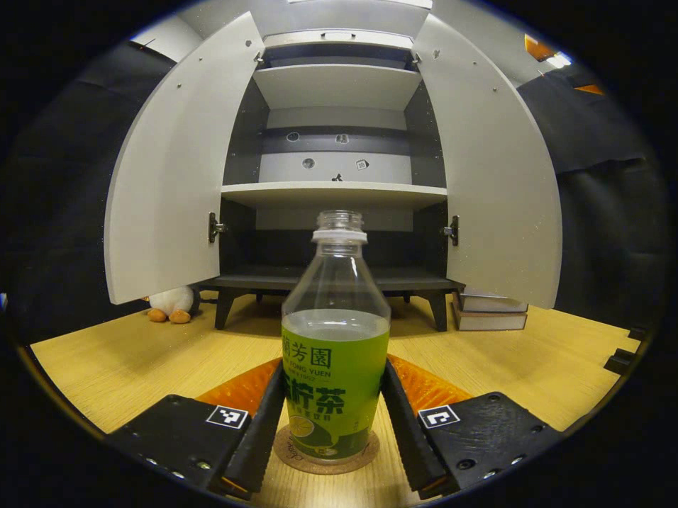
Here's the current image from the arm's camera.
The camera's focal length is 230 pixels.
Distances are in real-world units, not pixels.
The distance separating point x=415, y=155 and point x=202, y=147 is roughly 55.7 centimeters.
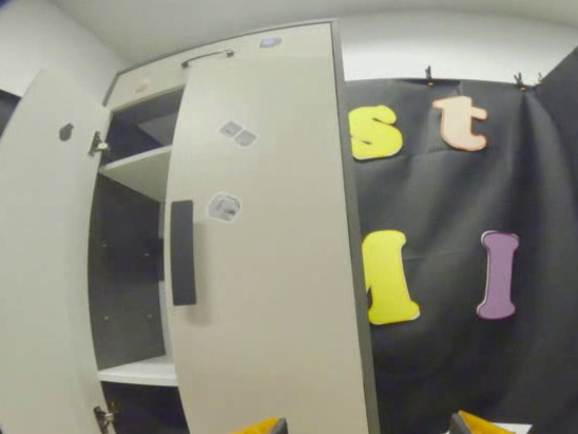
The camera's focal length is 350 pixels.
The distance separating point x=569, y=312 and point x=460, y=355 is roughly 37.9 centimeters.
